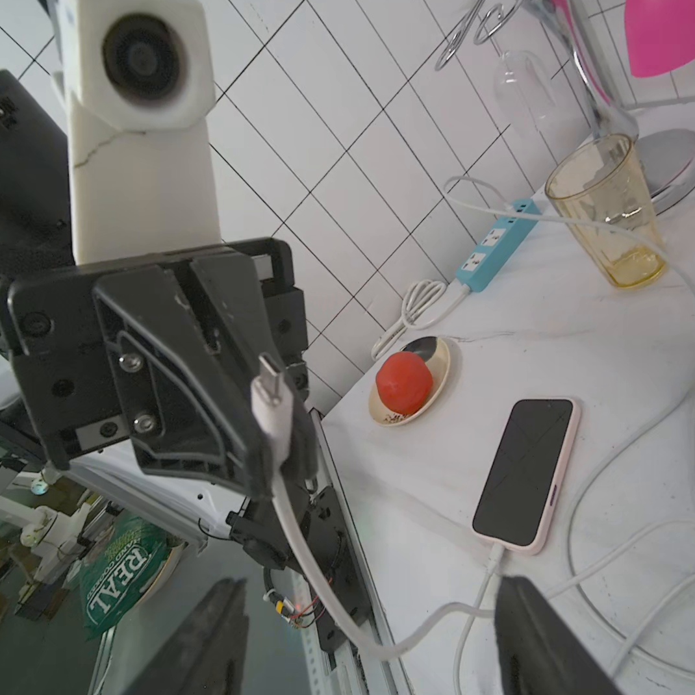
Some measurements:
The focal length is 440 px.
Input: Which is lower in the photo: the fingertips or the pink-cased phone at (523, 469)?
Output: the fingertips
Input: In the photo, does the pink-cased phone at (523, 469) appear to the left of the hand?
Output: no
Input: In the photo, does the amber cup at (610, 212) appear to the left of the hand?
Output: no
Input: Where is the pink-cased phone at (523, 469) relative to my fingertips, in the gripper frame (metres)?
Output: 0.149 metres to the right, then 0.204 metres down, then 0.277 metres forward
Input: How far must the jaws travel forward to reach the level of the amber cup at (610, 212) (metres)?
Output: 0.378 metres
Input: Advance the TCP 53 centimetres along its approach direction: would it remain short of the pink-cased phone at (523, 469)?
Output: no
